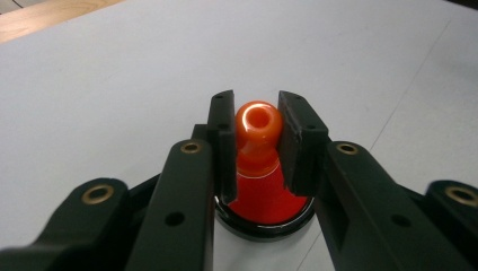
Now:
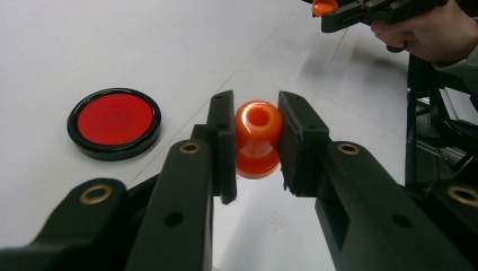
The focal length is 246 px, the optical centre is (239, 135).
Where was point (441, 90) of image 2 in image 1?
out of view
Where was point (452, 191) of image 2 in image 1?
on the gripper
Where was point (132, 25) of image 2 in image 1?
[257, 38]
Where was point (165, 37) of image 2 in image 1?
[296, 56]
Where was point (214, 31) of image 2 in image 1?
[353, 48]
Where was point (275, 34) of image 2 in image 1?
[433, 54]
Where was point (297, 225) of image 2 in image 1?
out of view
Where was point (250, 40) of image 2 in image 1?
[402, 61]
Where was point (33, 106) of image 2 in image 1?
[159, 145]
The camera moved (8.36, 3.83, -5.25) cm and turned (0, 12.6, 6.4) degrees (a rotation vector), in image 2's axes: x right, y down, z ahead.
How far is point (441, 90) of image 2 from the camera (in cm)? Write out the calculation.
In image 1: out of view, so can't triangulate
Depth ~ 84.6 cm
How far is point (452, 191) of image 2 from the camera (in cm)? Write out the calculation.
In image 1: it moves with the camera, so can't triangulate
Depth ~ 6.1 cm
